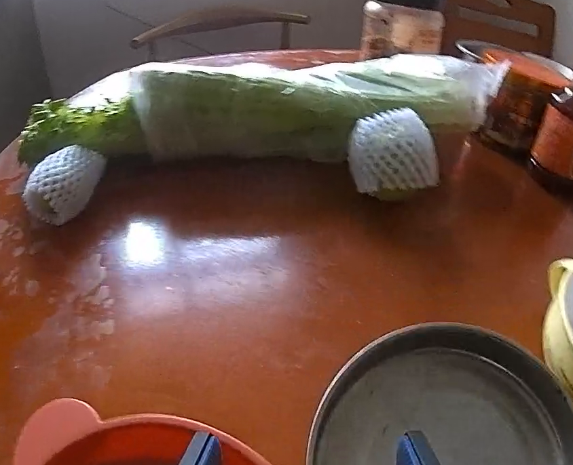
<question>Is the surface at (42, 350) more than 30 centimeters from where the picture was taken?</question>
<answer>no</answer>
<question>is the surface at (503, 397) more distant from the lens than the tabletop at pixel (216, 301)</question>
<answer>no</answer>
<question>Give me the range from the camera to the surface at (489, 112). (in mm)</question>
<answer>386 millimeters</answer>
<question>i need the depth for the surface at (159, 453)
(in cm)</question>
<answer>13.6 centimeters</answer>
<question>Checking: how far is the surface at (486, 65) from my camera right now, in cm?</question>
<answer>33.2 centimeters</answer>
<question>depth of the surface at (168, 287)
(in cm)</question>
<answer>24.5 centimeters</answer>
